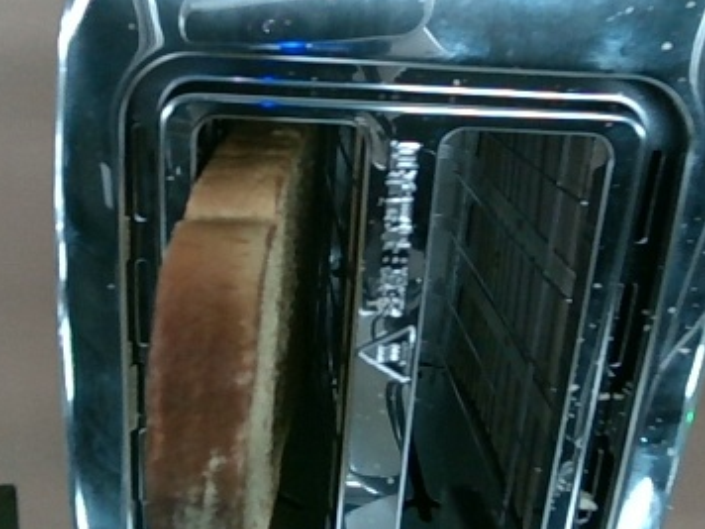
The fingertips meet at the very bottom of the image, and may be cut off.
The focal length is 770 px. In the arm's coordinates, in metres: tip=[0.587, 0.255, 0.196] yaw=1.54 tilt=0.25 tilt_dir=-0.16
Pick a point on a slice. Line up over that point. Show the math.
Slice: pixel (222, 363)
Spot straight below the gripper: (231, 504)
Gap right in the image ≈ 0.003 m
Gap up in the image ≈ 0.045 m
Image right, in the arm's axes = (cos(yaw), sin(yaw)) = (cos(1.54), sin(1.54)) = (0.031, 1.000)
Image up, in the arm's axes = (-sin(yaw), cos(yaw)) = (-1.000, 0.031)
Move = gap right · image right + gap up · image up = 0.003 · (0.031, 1.000) + 0.045 · (-1.000, 0.031) = (-0.045, 0.004) m
New position = tip + move = (0.587, 0.255) + (-0.045, 0.004) = (0.542, 0.259) m
Distance to move = √((-0.045)² + 0.004²) = 0.045 m
Lined up before moving (within 0.02 m)? 0.045 ≥ 0.02, so no
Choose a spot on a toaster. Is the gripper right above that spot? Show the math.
Toaster: pixel (513, 32)
Spot straight below the gripper: (231, 504)
Gap right in the image ≈ 0.059 m
Gap up in the image ≈ 0.095 m
Image right, in the arm's axes = (cos(yaw), sin(yaw)) = (cos(1.54), sin(1.54)) = (0.031, 1.000)
Image up, in the arm's axes = (-sin(yaw), cos(yaw)) = (-1.000, 0.031)
Move = gap right · image right + gap up · image up = 0.059 · (0.031, 1.000) + 0.095 · (-1.000, 0.031) = (-0.093, 0.062) m
New position = tip + move = (0.587, 0.255) + (-0.093, 0.062) = (0.494, 0.317) m
Distance to move = √((-0.093)² + 0.062²) = 0.112 m
Lined up (within 0.02 m)? 0.112 ≥ 0.02, so no
